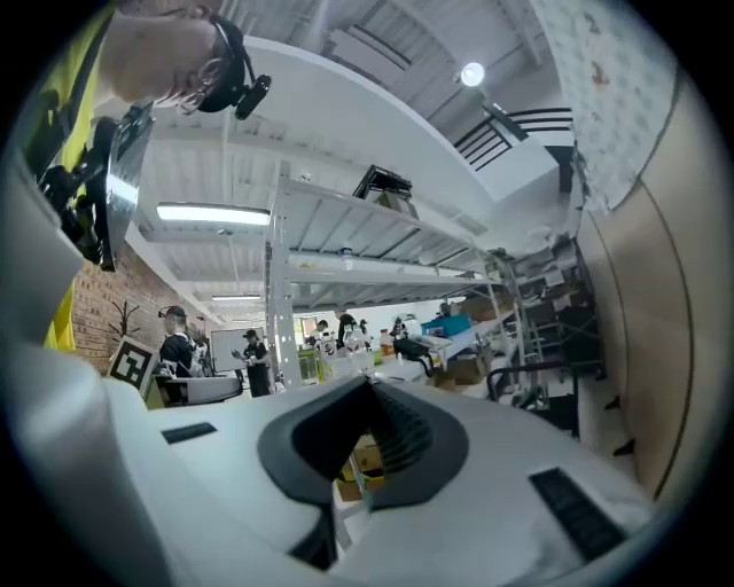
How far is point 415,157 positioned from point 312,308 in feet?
4.932

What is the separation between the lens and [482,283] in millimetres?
1471

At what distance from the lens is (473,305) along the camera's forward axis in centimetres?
175.5

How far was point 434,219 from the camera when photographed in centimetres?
270.2

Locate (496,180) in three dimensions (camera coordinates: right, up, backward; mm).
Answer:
(1806, 1562, -1884)

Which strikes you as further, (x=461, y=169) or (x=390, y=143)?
(x=461, y=169)

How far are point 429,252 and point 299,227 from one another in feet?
3.723

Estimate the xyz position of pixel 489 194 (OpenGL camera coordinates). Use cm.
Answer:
(155.6, 124.4, -180.5)

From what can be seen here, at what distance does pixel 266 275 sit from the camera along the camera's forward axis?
1.009 metres

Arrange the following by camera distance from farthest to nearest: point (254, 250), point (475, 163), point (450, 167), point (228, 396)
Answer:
1. point (254, 250)
2. point (475, 163)
3. point (450, 167)
4. point (228, 396)

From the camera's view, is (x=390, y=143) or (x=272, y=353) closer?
(x=272, y=353)

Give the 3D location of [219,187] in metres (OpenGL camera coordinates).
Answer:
(-1.593, 1.105, -1.349)

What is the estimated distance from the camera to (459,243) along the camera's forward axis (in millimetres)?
1603

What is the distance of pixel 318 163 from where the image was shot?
1.398 m

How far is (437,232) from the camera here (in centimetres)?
127.2

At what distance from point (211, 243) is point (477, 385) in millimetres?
3908

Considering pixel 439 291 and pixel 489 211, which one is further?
pixel 489 211

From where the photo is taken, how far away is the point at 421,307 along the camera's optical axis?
4.501 m

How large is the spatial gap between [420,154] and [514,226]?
2.699 m

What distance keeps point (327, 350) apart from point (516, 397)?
1.693 meters

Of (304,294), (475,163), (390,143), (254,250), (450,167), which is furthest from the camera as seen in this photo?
(254,250)

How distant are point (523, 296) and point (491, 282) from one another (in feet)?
5.199

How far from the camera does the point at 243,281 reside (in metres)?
3.608
